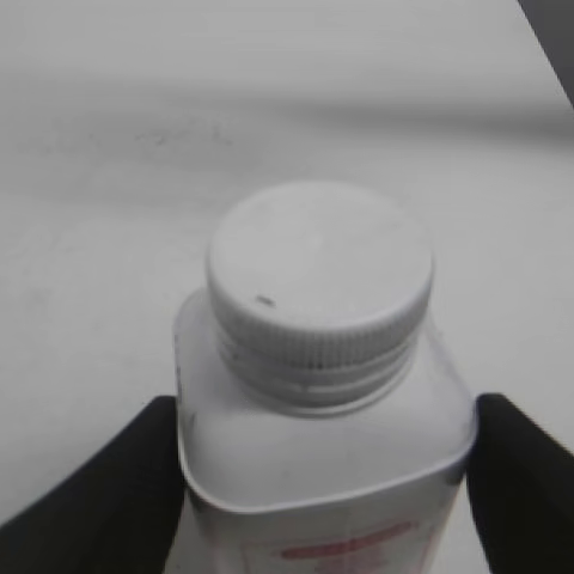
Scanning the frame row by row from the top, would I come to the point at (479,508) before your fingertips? No.
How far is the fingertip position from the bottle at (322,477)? About 2.1 cm.
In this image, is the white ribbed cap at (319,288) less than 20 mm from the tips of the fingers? No
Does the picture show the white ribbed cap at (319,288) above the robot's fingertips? Yes.
